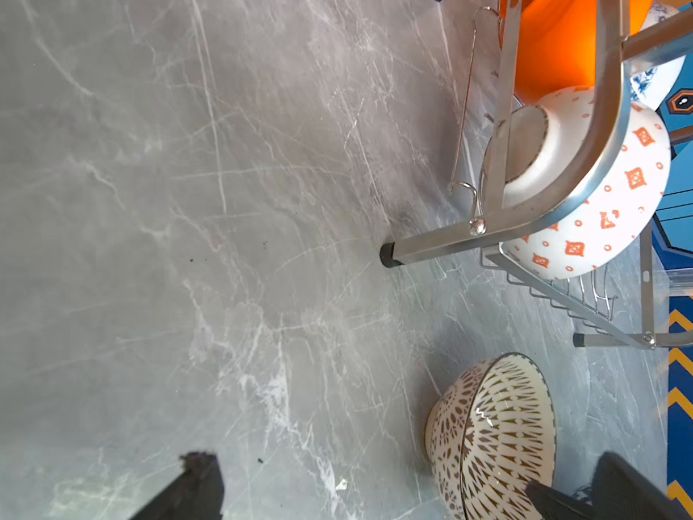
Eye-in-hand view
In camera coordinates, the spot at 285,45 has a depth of 23.3 centimeters.
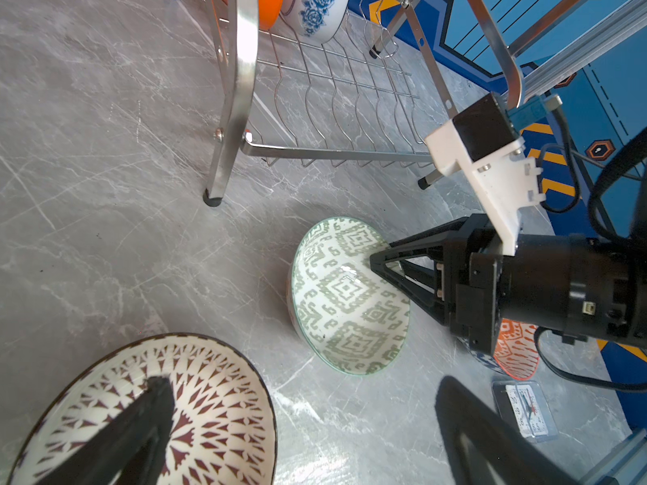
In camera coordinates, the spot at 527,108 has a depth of 17.8 centimeters.
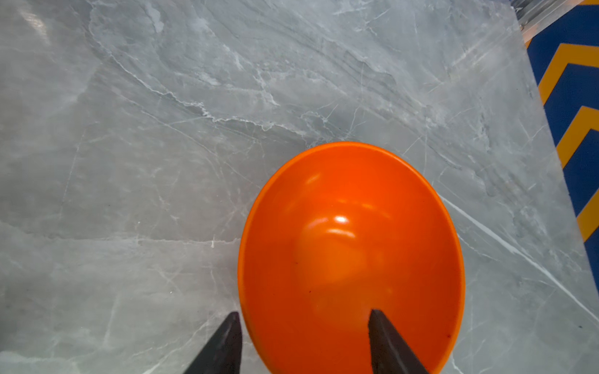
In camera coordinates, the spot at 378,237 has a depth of 15.0 centimeters.
